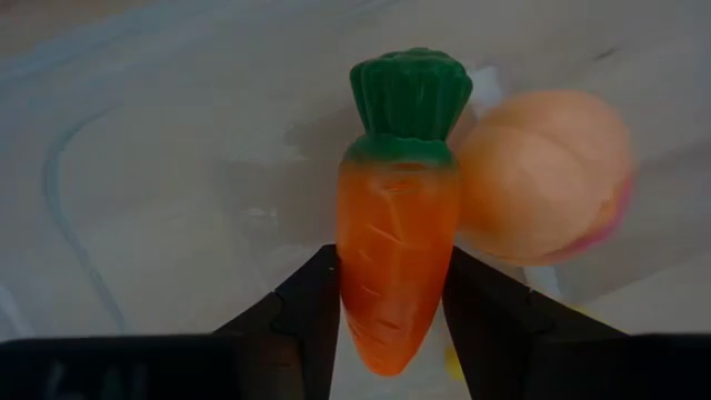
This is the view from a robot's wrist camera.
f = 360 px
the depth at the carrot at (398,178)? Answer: From the lens, the carrot at (398,178) is about 0.080 meters away.
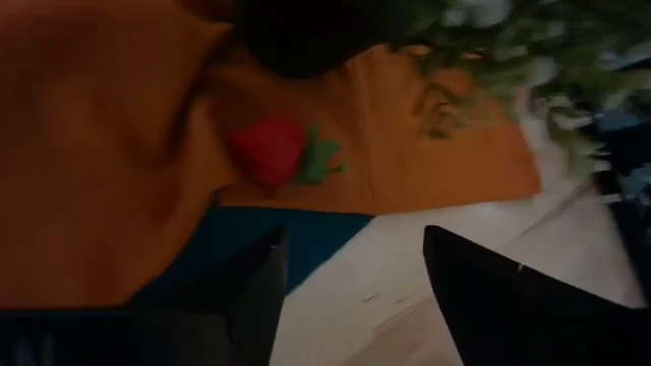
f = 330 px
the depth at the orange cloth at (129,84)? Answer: From the lens, the orange cloth at (129,84) is about 0.123 meters away.
